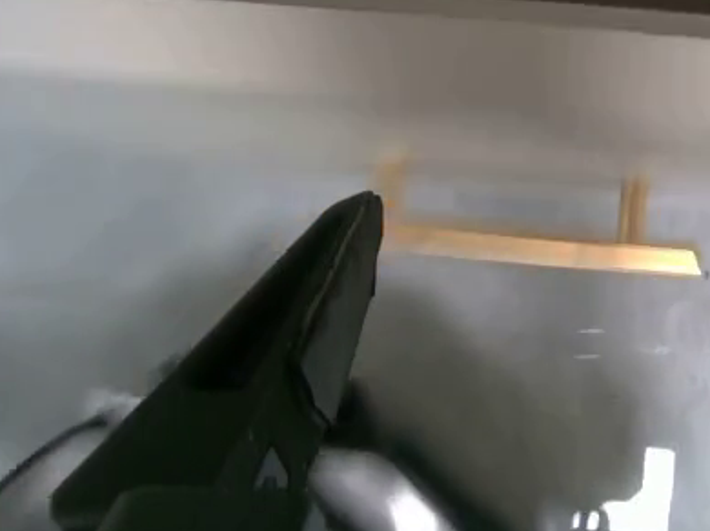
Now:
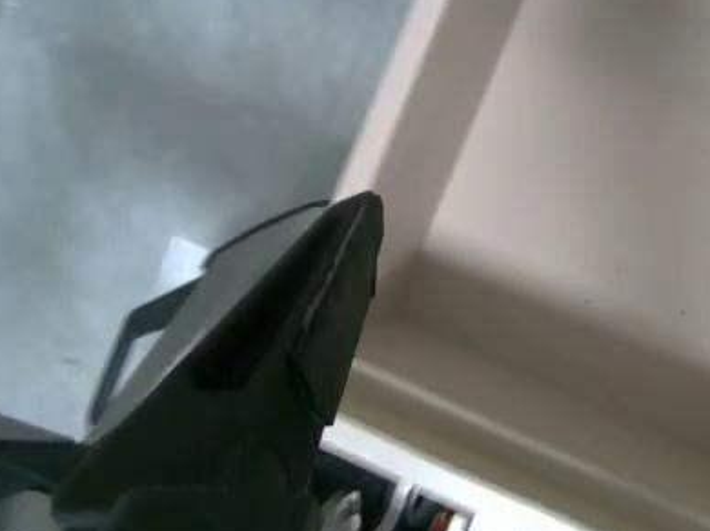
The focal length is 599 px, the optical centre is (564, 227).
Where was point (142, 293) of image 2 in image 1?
out of view
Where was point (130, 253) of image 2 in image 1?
out of view
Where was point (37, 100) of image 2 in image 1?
out of view
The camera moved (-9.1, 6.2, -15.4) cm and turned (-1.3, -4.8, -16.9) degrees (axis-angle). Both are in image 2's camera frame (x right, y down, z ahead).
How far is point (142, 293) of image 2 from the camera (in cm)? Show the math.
In image 1: out of view, so can't triangulate
Depth ≈ 92.6 cm
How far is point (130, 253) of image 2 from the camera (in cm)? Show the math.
In image 1: out of view, so can't triangulate
Depth ≈ 92.2 cm
